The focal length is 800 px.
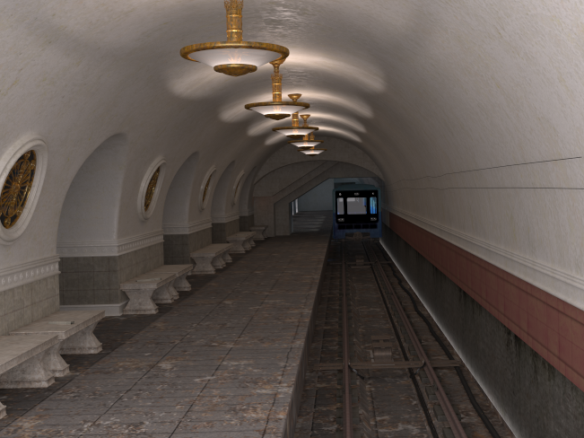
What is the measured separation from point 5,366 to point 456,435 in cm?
496

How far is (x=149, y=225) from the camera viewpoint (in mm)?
15335

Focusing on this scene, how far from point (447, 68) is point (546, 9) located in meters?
3.39

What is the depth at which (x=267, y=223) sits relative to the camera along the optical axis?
109 ft

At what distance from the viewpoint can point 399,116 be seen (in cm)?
1391

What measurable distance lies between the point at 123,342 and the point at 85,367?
147 cm

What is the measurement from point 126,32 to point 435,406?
612 centimetres

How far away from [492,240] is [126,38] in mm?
5024

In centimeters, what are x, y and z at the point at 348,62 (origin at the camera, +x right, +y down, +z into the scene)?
(82, -228, 1151)

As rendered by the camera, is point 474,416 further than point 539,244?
Yes

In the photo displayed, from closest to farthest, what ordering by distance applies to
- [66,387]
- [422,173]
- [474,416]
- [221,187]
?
1. [66,387]
2. [474,416]
3. [422,173]
4. [221,187]

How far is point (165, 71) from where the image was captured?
1078 centimetres

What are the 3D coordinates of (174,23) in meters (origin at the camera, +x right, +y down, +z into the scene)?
(-1.30, -2.17, 8.90)

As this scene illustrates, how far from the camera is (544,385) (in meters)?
8.00

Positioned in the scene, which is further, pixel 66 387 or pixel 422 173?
pixel 422 173

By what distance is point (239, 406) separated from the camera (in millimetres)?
7443

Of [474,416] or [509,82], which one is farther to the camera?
[474,416]

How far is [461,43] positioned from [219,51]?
212 cm

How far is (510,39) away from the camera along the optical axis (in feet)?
18.3

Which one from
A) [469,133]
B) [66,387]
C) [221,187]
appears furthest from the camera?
[221,187]

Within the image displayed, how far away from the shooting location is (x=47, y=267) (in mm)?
10114

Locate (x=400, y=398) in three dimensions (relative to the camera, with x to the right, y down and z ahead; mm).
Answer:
(1609, 2648, 11754)

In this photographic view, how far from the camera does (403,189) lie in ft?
76.6
